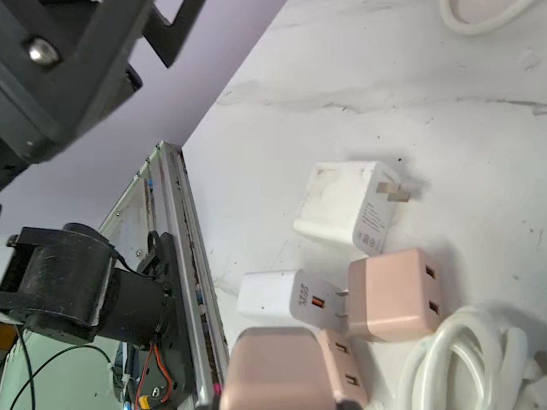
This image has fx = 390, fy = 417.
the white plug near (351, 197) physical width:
6.1 centimetres
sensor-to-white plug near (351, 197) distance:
24.9 centimetres
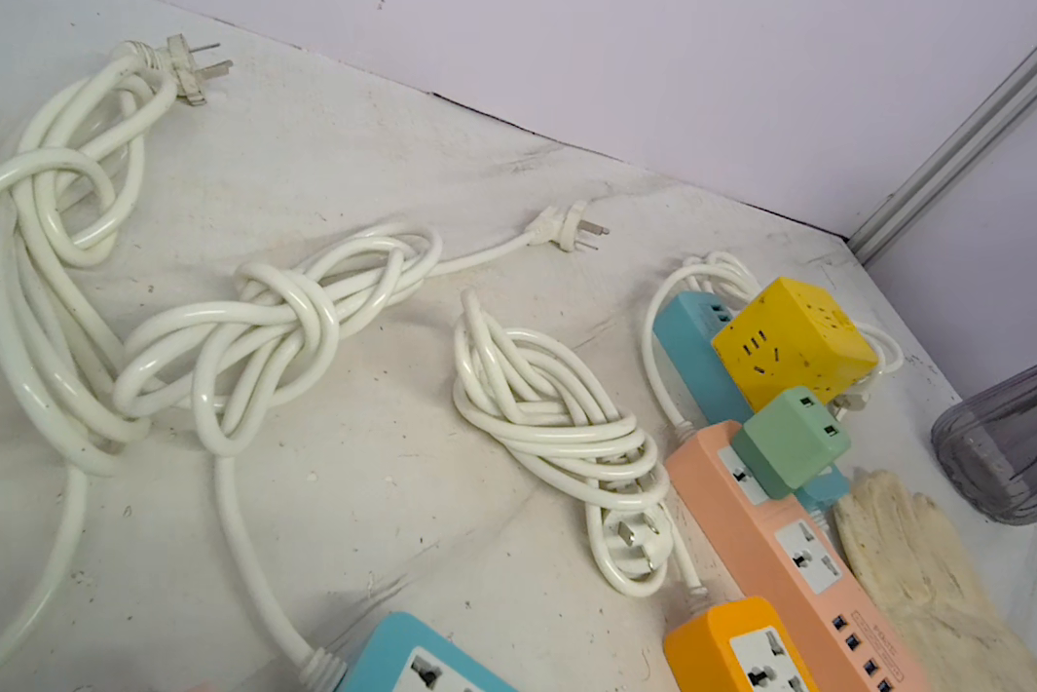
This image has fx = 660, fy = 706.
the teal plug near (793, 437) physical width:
5.1 centimetres
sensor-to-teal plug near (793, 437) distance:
35.1 centimetres
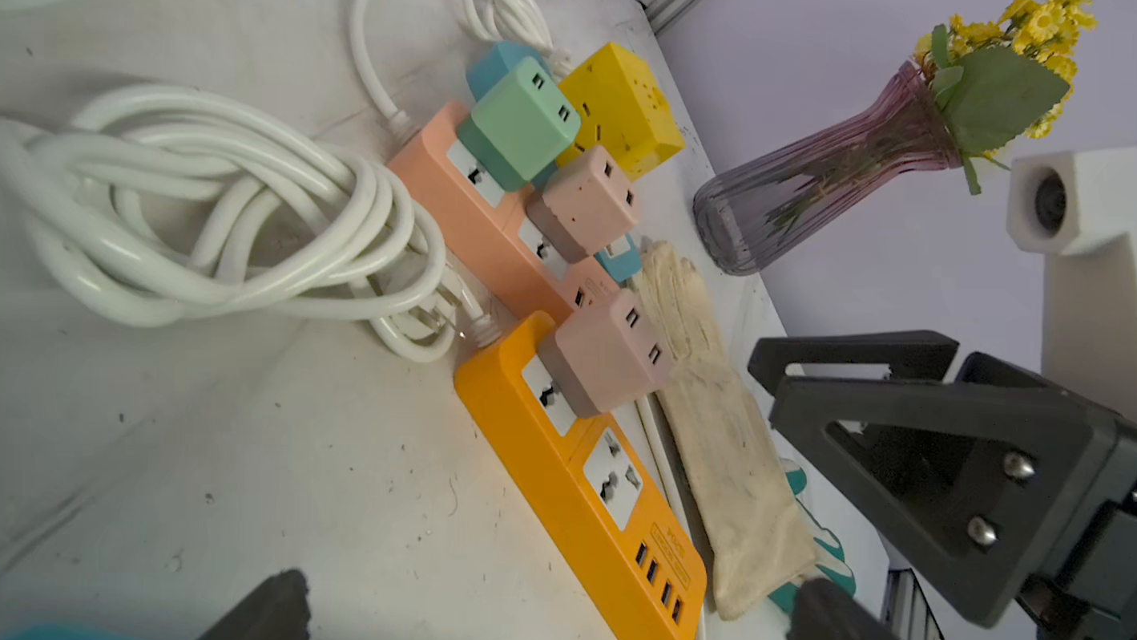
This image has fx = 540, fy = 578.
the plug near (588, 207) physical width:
5.1 centimetres
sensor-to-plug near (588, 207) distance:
27.1 centimetres
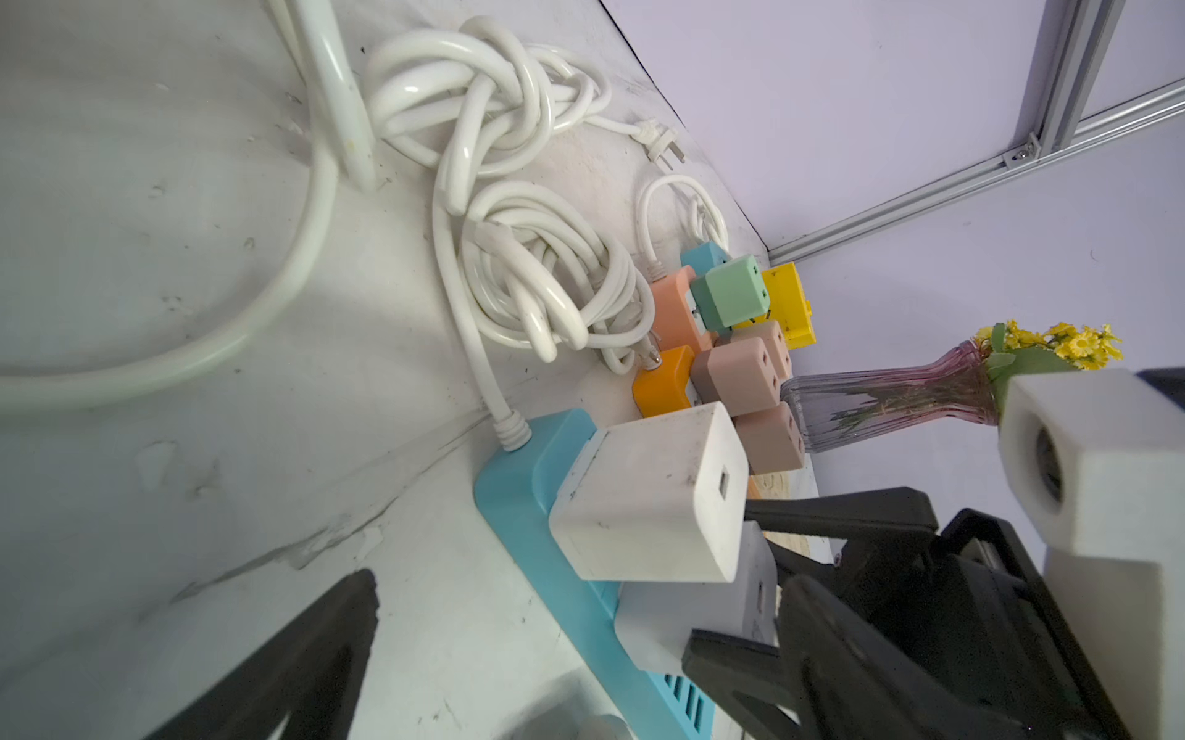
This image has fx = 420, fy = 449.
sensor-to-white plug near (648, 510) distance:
12.6 centimetres
